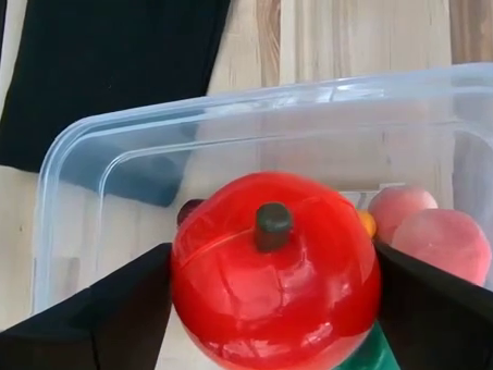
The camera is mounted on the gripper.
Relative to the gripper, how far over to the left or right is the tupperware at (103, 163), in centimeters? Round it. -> Should be 7 centimeters to the left.
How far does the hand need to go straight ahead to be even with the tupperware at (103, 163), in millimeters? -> The tupperware at (103, 163): 54 millimeters.
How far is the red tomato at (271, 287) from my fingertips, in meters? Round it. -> My estimate: 0.03 meters.
